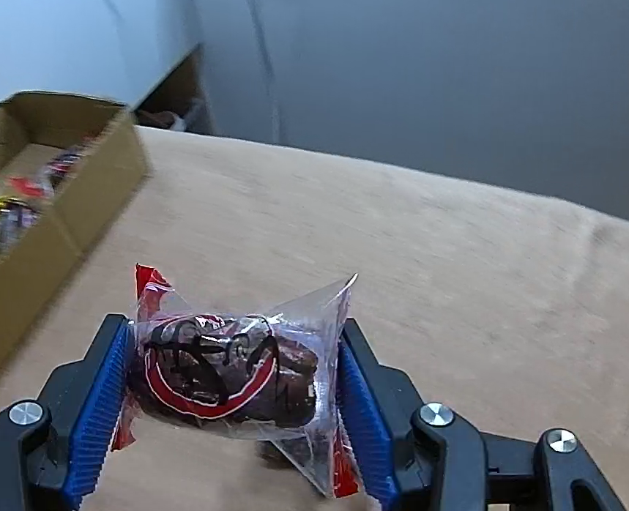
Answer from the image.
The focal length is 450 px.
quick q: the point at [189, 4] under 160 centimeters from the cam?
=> Yes
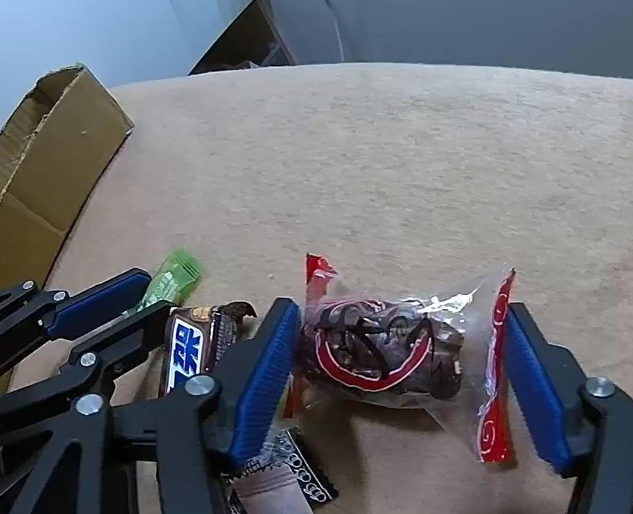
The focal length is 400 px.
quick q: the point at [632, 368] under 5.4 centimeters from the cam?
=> No
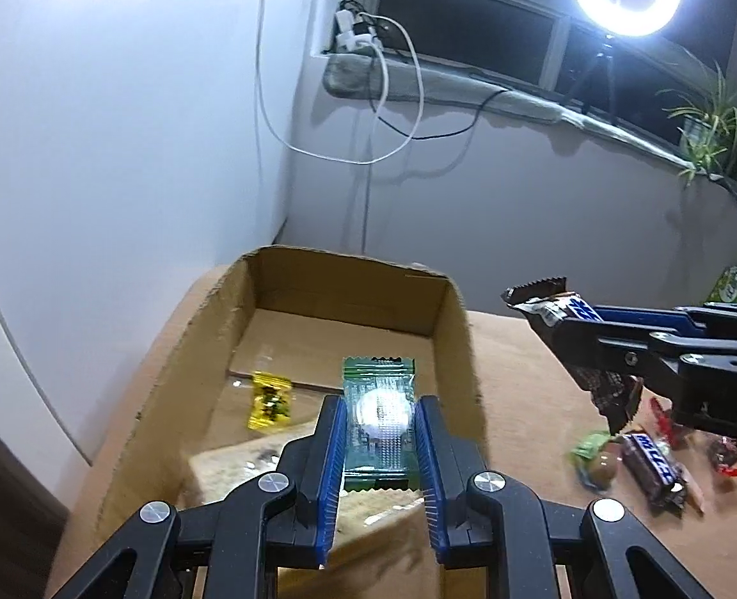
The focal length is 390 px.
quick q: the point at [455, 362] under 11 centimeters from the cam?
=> No
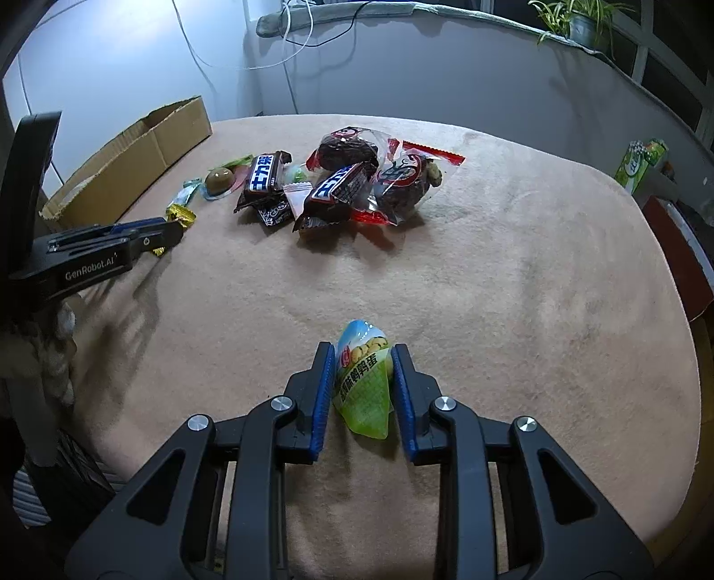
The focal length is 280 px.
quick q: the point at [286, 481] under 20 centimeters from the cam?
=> Yes
